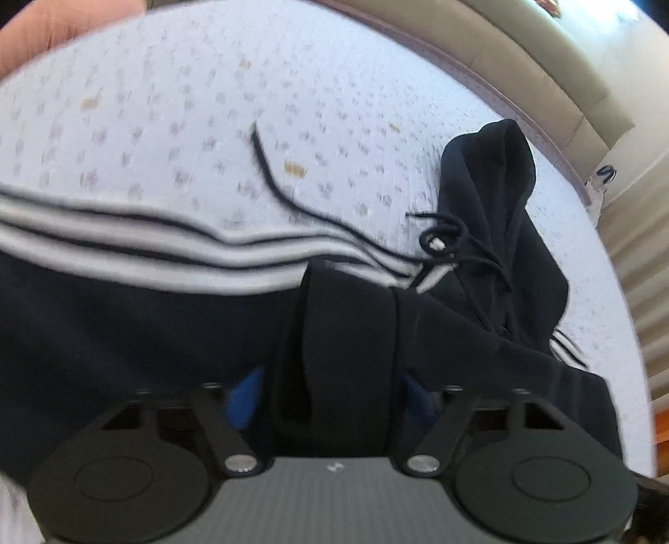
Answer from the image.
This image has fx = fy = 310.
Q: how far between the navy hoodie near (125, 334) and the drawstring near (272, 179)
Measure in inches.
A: Best guess: 7 inches.
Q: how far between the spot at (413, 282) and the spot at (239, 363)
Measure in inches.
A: Best guess: 6 inches.
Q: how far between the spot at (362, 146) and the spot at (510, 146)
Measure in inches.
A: Best guess: 9 inches.
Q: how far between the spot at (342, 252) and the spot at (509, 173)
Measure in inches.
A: Best guess: 13 inches.
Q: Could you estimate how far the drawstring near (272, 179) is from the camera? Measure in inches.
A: 9 inches from the camera.
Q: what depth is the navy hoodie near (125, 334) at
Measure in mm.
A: Close to 126 millimetres.
